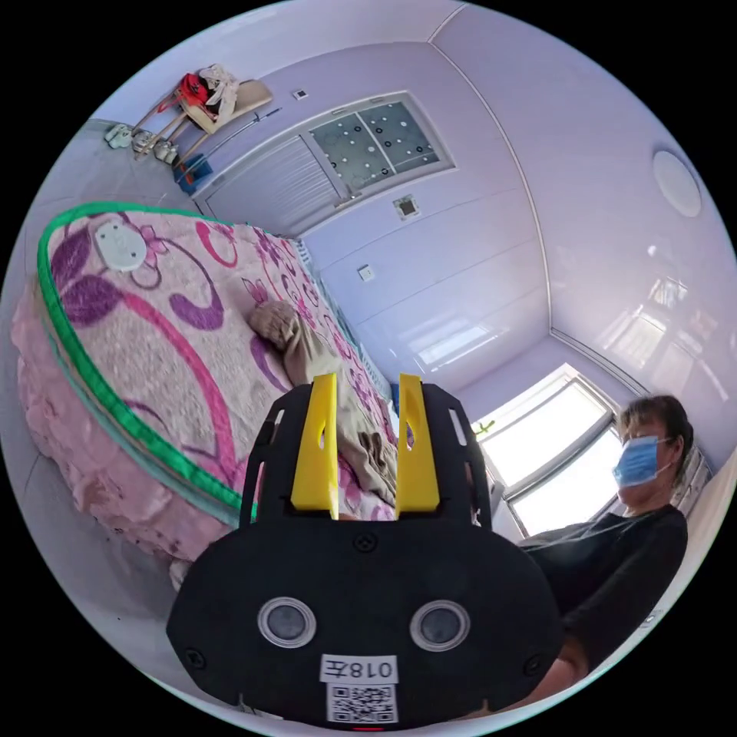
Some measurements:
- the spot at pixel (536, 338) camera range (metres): 2.63
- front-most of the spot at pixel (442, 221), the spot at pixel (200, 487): spot at pixel (200, 487)
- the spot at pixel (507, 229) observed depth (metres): 1.80
